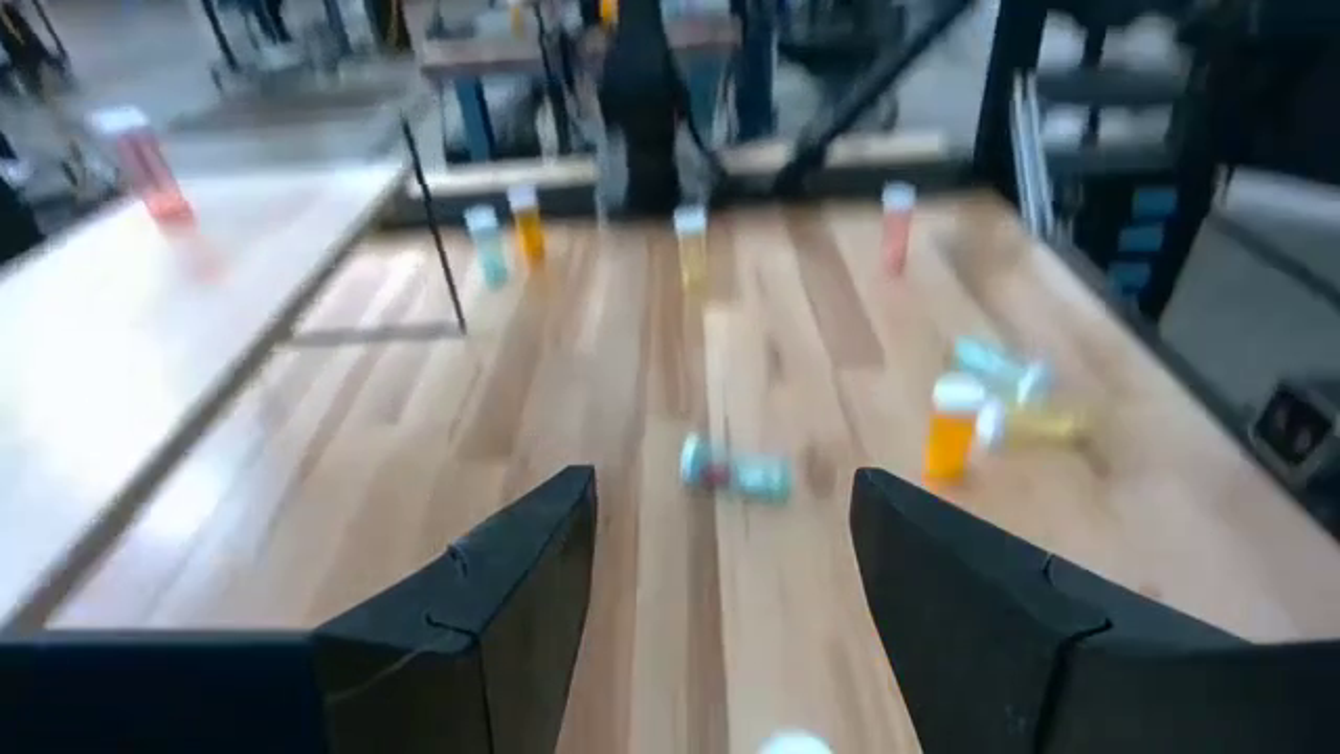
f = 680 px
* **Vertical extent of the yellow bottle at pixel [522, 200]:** 2.3 inches
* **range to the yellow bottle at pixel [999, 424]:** 16.4 inches
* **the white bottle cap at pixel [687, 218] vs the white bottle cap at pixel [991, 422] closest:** the white bottle cap at pixel [991, 422]
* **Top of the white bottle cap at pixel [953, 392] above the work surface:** 2.4 inches
